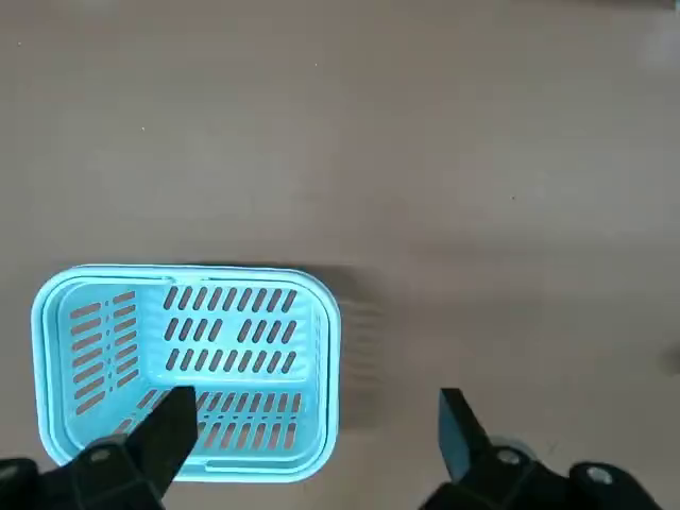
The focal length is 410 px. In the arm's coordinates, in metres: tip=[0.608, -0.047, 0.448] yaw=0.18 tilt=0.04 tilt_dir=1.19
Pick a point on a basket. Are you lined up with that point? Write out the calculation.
Basket: pixel (332, 371)
Going straight down, the gripper lands at: (334, 267)
Gap right in the image ≈ -0.001 m
Gap up in the image ≈ -0.090 m
Image right, in the arm's axes = (cos(yaw), sin(yaw)) = (cos(0.18), sin(0.18)) = (0.984, 0.179)
Image up, in the arm's axes = (-sin(yaw), cos(yaw)) = (-0.179, 0.984)
Move = gap right × image right + gap up × image up = -0.001 × (0.984, 0.179) + (-0.090) × (-0.179, 0.984) = (0.015, -0.089) m
Target = tip + move = (0.608, -0.047) + (0.015, -0.089) = (0.623, -0.136) m
Distance to move = √(0.015² + (-0.089)²) = 0.090 m
Lined up (within 0.02 m)? 0.090 ≥ 0.02, so no
